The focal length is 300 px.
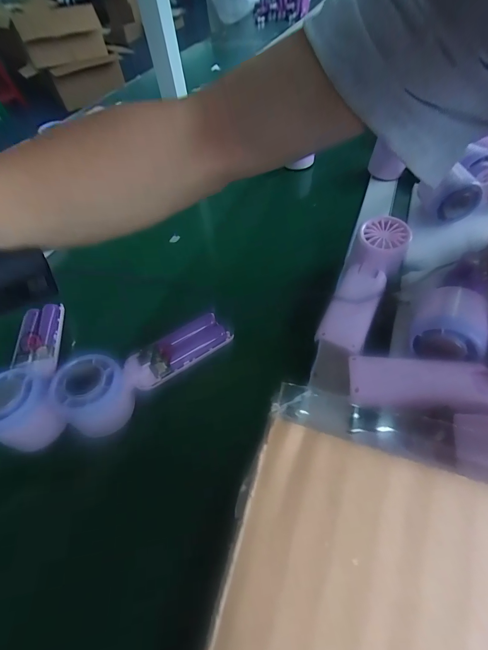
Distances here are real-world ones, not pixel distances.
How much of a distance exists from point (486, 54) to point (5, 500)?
1.755 feet

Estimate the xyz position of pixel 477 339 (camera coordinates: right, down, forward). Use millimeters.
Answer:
(186, 12, 236)

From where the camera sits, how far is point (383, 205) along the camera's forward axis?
1.629 feet

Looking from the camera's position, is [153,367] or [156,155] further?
[153,367]

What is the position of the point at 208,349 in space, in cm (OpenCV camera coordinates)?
(-3.5, 2.5, 30.0)

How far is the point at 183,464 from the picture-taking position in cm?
37.4

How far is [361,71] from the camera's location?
6.58 inches

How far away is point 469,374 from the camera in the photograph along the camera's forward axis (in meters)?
0.23

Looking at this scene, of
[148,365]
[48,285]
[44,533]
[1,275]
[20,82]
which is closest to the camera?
[1,275]

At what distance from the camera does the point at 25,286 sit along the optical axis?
0.590 ft

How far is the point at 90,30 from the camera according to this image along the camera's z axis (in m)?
1.67

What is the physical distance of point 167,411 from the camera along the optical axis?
39.2cm

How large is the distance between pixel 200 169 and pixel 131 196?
54mm

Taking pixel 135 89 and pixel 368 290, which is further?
pixel 135 89

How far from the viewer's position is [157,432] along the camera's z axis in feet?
1.25

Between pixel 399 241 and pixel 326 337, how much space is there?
136 millimetres

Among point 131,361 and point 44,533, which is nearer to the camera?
point 131,361

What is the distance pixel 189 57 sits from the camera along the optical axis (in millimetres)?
1165

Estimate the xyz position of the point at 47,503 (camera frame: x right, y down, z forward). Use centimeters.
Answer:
(-21.8, 19.8, 32.9)

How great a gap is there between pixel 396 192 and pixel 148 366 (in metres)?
0.45

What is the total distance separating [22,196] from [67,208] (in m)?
0.02

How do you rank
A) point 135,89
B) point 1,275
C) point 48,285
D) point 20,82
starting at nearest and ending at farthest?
point 1,275, point 48,285, point 135,89, point 20,82

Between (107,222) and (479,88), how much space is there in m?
0.25
